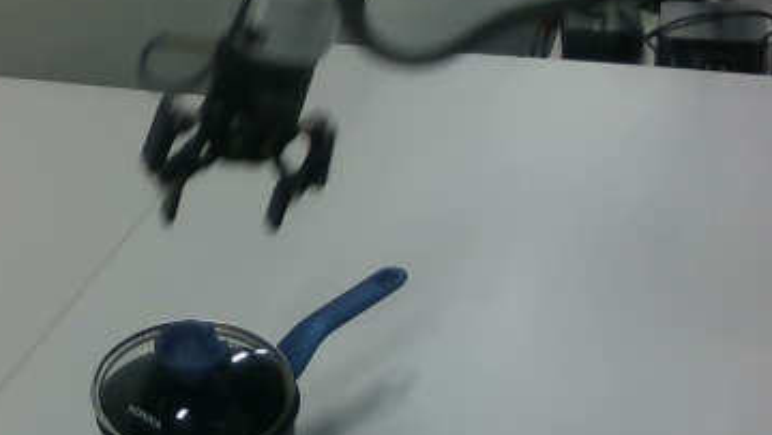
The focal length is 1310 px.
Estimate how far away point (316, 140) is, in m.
1.030
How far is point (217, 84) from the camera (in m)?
0.973
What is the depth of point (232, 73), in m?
0.956
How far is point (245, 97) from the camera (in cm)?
96.0
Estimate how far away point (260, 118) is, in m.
0.969
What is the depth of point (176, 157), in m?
1.028
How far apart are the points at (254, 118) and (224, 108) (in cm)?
3.0
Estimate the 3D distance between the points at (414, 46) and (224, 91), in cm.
19.3
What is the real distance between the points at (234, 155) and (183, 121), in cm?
5.5
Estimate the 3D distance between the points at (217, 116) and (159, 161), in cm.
5.6
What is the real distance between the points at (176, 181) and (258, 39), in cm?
13.9
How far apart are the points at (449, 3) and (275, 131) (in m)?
0.239
